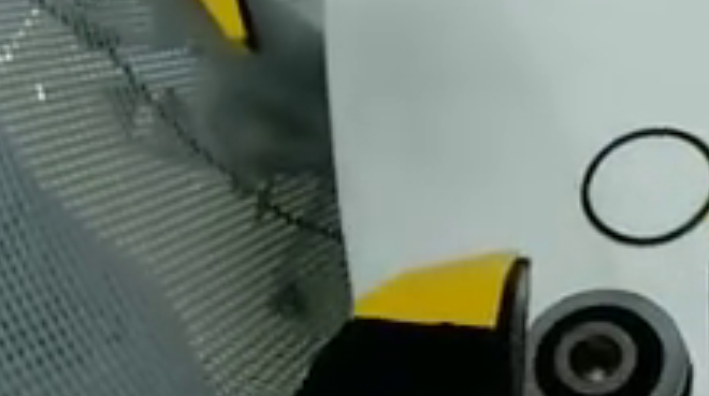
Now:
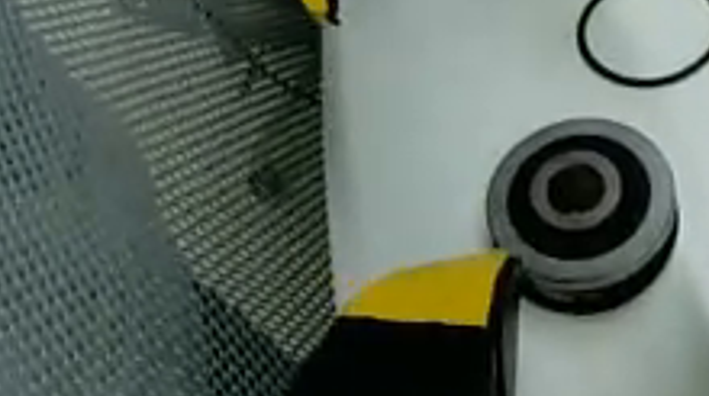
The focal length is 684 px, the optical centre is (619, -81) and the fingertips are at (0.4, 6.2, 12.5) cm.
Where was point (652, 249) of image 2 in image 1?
out of view
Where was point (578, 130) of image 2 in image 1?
[593, 301]
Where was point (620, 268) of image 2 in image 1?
out of view
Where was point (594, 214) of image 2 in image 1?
[613, 379]
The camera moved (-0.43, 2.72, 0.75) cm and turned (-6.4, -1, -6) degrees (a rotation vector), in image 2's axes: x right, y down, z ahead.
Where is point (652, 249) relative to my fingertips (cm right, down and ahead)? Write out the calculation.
Same point in image 1: out of view, so can't triangulate
Depth by eye ≈ 13.1 cm
Right of the camera ≈ 0.7 cm
Down from the camera ≈ 6.9 cm
Offset = (right, down, depth) − fingertips = (0.7, 6.9, 13.1) − (0.4, 6.2, 12.5) = (0.3, 0.7, 0.6) cm
If I closed now, would that point be between the fingertips? maybe
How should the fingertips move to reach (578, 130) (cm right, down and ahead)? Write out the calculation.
Same point in image 1: (593, 301)
Lens distortion: too large to triangulate
Depth by eye ≈ 15.4 cm
Right of the camera ≈ -1.0 cm
Down from the camera ≈ 4.9 cm
Offset = (right, down, depth) − fingertips = (-1.0, 4.9, 15.4) − (0.4, 6.2, 12.5) = (-1.4, -1.3, 2.9) cm
If I closed now, would that point be between the fingertips? no
